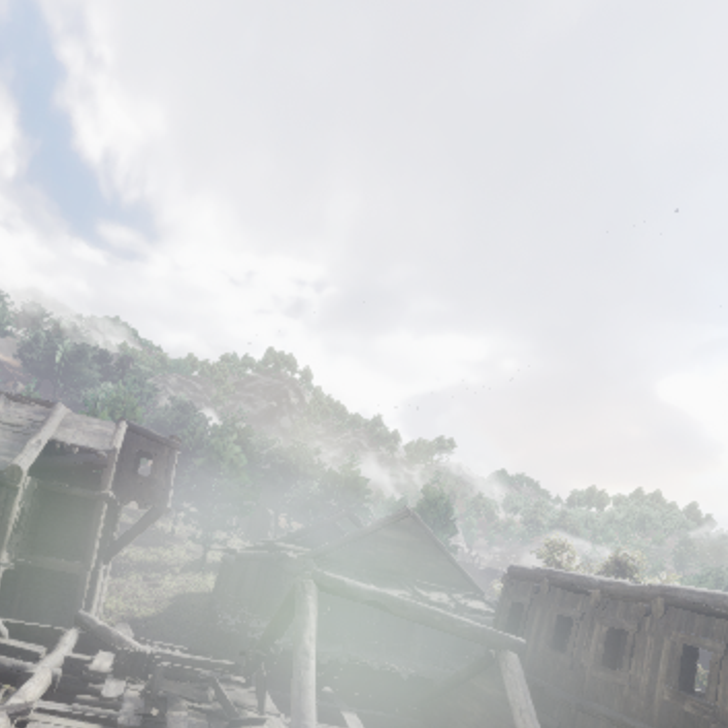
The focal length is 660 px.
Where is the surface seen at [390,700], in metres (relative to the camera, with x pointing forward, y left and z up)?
(17.42, -0.76, -9.65)

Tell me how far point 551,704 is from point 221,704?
29.2 feet

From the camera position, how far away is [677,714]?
12.3 metres

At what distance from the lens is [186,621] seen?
102 ft

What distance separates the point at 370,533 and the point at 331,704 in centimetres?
1337

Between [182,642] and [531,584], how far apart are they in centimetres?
1771

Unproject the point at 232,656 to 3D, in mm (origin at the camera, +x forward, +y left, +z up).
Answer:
(24667, 5343, -11929)

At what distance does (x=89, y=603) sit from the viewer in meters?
24.2

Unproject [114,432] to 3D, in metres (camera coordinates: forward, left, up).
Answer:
(25.32, 9.85, -2.87)

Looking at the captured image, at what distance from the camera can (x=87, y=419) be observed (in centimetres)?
2571

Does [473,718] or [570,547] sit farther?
[570,547]

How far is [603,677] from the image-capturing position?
565 inches

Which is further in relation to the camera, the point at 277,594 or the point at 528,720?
the point at 277,594

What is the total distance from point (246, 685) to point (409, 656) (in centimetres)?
1371

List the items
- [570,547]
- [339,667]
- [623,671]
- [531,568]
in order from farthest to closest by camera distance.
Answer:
[570,547] > [531,568] > [339,667] > [623,671]

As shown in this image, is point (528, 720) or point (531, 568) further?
point (531, 568)

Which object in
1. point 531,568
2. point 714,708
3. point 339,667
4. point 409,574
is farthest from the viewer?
point 409,574

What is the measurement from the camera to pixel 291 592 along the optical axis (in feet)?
45.5

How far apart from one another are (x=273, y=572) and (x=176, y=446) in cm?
931

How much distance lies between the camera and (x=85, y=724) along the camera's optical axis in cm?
983

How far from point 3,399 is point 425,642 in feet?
66.3

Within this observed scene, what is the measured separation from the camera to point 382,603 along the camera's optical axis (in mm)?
13816

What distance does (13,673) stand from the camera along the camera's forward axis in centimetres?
1177
